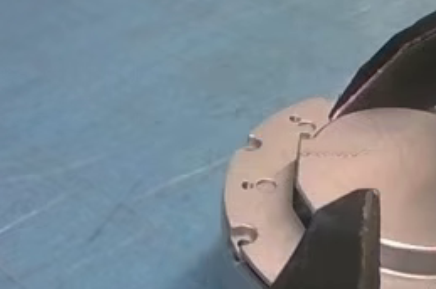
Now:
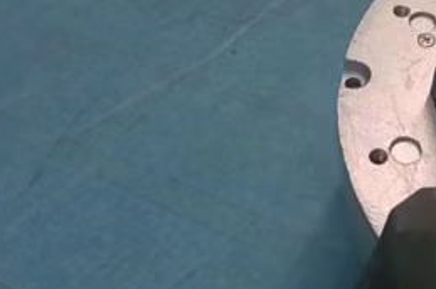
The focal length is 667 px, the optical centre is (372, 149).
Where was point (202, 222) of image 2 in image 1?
out of view
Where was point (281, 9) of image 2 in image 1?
hidden
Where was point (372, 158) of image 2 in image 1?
moved
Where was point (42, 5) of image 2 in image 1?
[117, 81]
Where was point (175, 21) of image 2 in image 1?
[224, 114]
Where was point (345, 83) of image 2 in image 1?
moved
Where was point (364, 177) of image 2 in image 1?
moved
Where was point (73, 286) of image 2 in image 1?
out of view
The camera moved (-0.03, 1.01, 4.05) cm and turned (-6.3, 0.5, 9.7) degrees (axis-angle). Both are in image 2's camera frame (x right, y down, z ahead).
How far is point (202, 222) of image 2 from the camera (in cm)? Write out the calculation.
Same point in image 1: out of view, so can't triangulate
Depth ≈ 15.3 cm
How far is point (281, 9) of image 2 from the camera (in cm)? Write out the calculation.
Same point in image 1: hidden, so can't triangulate
Depth ≈ 21.2 cm
